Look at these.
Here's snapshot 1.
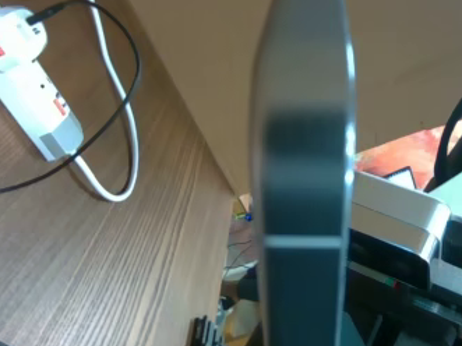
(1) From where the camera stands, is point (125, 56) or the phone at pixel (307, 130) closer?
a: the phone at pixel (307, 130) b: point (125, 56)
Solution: a
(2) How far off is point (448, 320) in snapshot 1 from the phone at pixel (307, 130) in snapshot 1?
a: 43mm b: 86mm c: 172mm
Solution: c
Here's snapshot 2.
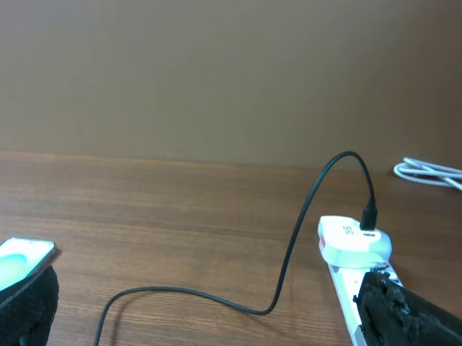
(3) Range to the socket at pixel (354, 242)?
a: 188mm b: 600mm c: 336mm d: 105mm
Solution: c
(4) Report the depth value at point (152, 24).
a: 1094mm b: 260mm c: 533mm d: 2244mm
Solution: c
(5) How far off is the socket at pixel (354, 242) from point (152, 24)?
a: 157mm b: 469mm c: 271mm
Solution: b
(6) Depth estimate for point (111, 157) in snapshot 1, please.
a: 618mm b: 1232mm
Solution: a
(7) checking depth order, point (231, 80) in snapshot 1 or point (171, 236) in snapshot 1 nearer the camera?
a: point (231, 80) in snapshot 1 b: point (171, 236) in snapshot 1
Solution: b
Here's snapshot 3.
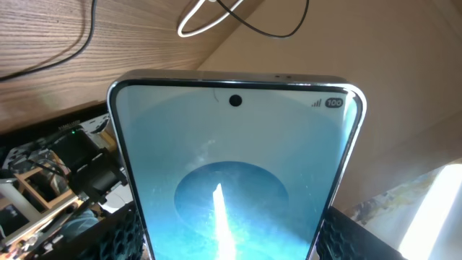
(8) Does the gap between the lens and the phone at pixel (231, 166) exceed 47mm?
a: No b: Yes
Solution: b
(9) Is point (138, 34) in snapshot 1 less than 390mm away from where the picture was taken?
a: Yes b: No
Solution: b
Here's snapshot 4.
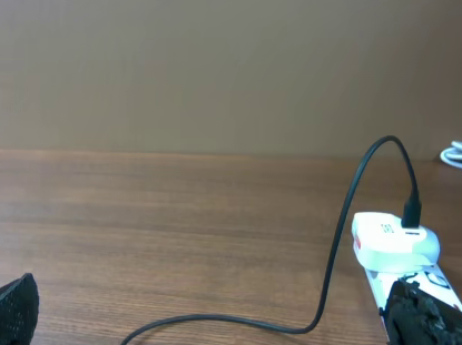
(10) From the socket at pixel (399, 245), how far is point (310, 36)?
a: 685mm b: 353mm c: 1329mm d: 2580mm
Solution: b
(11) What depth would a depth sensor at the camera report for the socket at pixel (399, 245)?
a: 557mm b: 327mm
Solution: b
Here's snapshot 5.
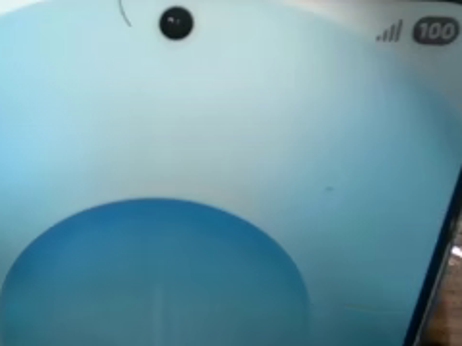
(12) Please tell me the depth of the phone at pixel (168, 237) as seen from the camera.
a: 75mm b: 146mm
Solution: a
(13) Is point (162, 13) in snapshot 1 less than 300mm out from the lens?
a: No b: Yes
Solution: a
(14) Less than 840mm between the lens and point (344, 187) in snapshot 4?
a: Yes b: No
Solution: a
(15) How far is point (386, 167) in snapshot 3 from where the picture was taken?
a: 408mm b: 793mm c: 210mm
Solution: b
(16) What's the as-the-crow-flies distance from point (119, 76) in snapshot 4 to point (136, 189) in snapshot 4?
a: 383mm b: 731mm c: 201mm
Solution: c
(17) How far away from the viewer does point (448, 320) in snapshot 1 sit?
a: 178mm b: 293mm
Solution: a
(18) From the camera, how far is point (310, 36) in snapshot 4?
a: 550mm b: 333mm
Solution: a
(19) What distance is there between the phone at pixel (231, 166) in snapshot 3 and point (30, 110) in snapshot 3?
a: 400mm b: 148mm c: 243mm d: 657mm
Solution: a
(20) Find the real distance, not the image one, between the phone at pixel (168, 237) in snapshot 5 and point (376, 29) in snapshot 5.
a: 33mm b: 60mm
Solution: a
